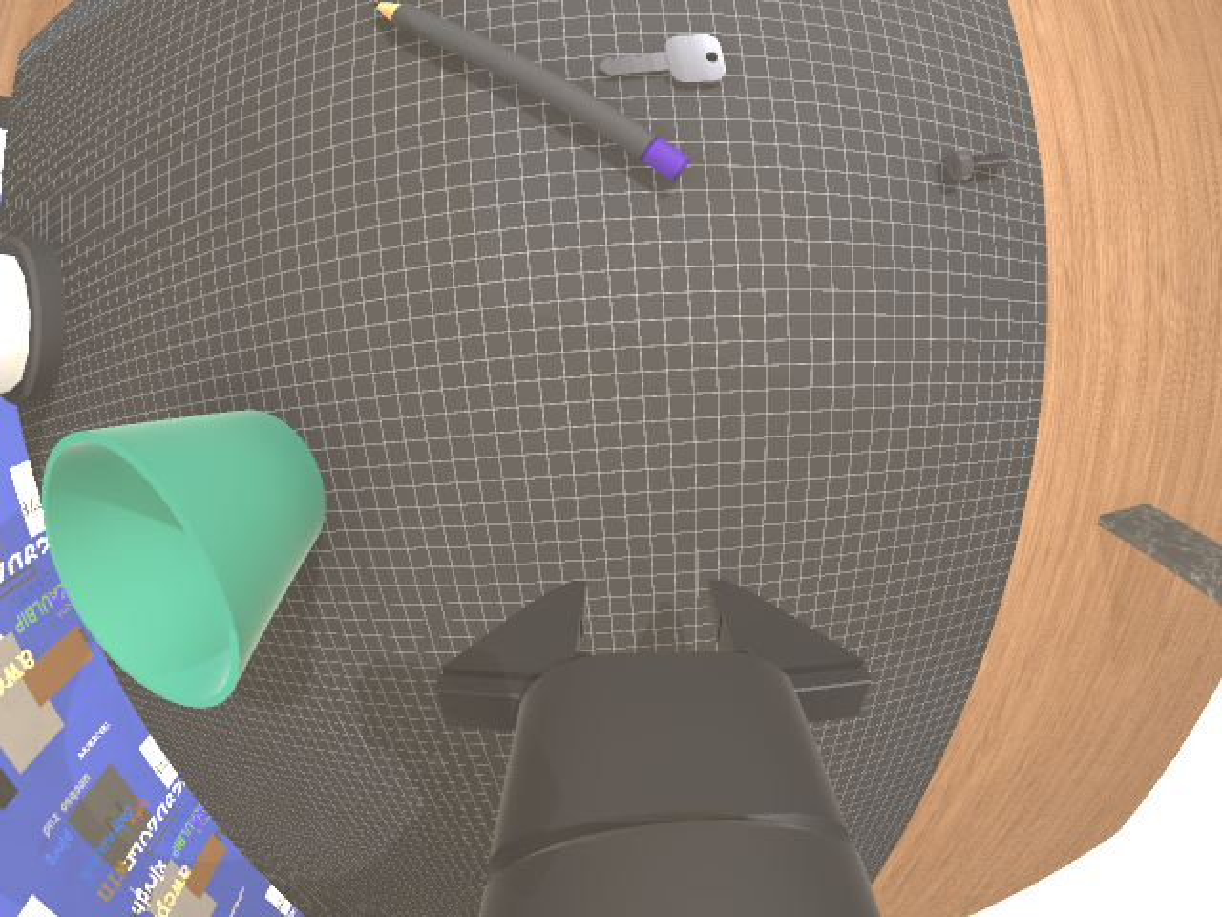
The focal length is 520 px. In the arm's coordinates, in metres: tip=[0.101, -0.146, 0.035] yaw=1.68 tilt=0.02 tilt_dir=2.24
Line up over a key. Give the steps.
Key: pixel (674, 62)
Spot straight below the gripper: (641, 551)
Gap right in the picture ~ 0.010 m
Gap up in the picture ~ 0.169 m
Picture right, in the arm's axes = (cos(yaw), sin(yaw)) = (cos(1.68), sin(1.68)) = (-0.109, 0.994)
Picture up, in the arm's axes = (-sin(yaw), cos(yaw)) = (-0.994, -0.109)
Move = gap right * picture right + gap up * picture up = 0.010 * (-0.109, 0.994) + 0.169 * (-0.994, -0.109) = (-0.169, -0.008) m
Goal = tip + move = (0.101, -0.146) + (-0.169, -0.008) = (-0.068, -0.154) m
Length of the move = sqrt((-0.169)**2 + (-0.008)**2) = 0.169 m
Lined up to begin with (within 0.02 m)? 0.169 >= 0.02, so no
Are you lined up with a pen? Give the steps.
Pen: pixel (541, 85)
Spot straight below the gripper: (641, 551)
Gap right in the picture ~ -0.032 m
Gap up in the picture ~ 0.157 m
Picture right, in the arm's axes = (cos(yaw), sin(yaw)) = (cos(1.68), sin(1.68)) = (-0.109, 0.994)
Picture up, in the arm's axes = (-sin(yaw), cos(yaw)) = (-0.994, -0.109)
Move = gap right * picture right + gap up * picture up = -0.032 * (-0.109, 0.994) + 0.157 * (-0.994, -0.109) = (-0.153, -0.049) m
Goal = tip + move = (0.101, -0.146) + (-0.153, -0.049) = (-0.052, -0.195) m
Length of the move = sqrt((-0.153)**2 + (-0.049)**2) = 0.161 m
Lined up (within 0.02 m)? 0.161 >= 0.02, so no
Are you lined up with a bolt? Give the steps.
Bolt: pixel (967, 163)
Spot straight below the gripper: (641, 551)
Gap right in the picture ~ 0.115 m
Gap up in the picture ~ 0.146 m
Picture right, in the arm's axes = (cos(yaw), sin(yaw)) = (cos(1.68), sin(1.68)) = (-0.109, 0.994)
Picture up, in the arm's axes = (-sin(yaw), cos(yaw)) = (-0.994, -0.109)
Move = gap right * picture right + gap up * picture up = 0.115 * (-0.109, 0.994) + 0.146 * (-0.994, -0.109) = (-0.158, 0.098) m
Goal = tip + move = (0.101, -0.146) + (-0.158, 0.098) = (-0.057, -0.048) m
Length of the move = sqrt((-0.158)**2 + 0.098**2) = 0.186 m
Lined up (within 0.02 m)? 0.186 >= 0.02, so no
